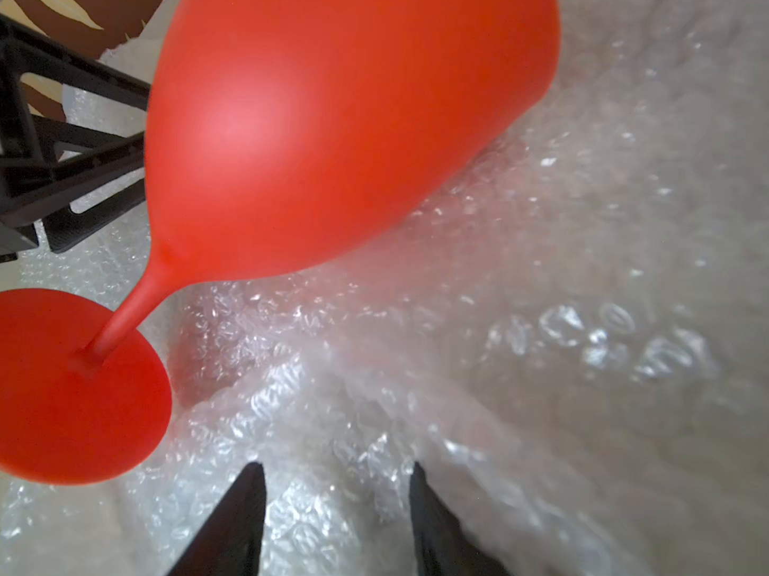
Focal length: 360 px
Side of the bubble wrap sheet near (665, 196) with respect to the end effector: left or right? The side of the gripper that the bubble wrap sheet is on is the right.
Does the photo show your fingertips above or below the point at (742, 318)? The fingertips appear below the point at (742, 318) in the photo.
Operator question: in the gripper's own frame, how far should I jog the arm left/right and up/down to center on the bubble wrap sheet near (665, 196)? In the gripper's own frame, pointing the fingers straight at the bubble wrap sheet near (665, 196) calls for a shift of 8.2 cm right and 6.6 cm up.
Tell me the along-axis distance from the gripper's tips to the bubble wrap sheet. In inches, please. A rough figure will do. For the fingertips to be even with the bubble wrap sheet, the arm must advance 1 inch.
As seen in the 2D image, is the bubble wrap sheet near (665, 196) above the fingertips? Yes.
